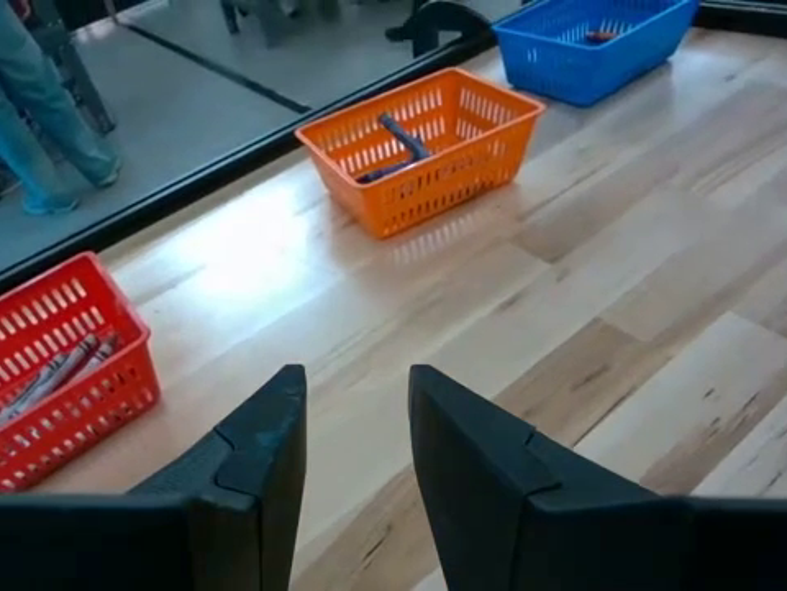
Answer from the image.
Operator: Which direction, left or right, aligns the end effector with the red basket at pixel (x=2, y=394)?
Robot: Left
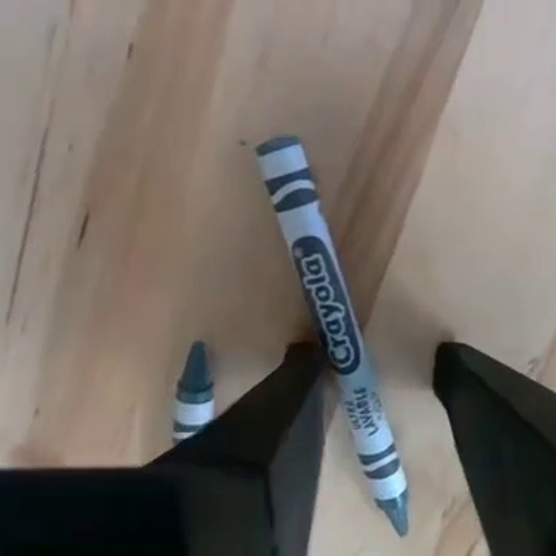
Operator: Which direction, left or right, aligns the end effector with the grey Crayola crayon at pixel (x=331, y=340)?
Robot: Left
